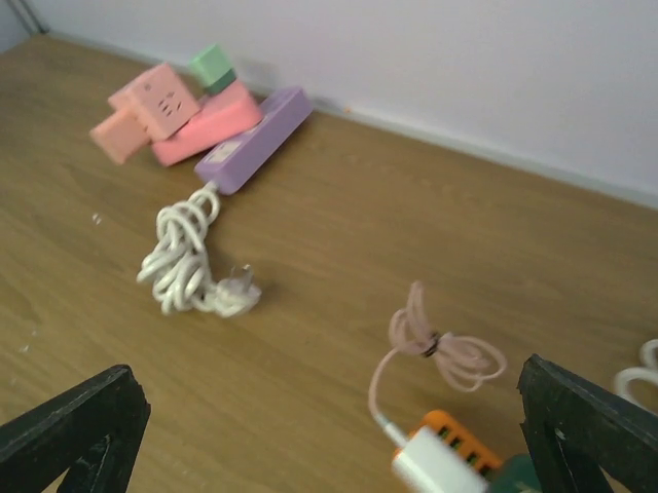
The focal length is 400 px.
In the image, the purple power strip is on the left.
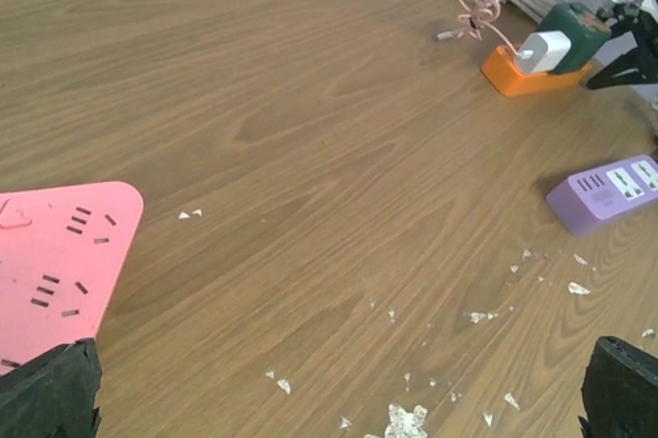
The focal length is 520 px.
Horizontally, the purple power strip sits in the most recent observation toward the right.
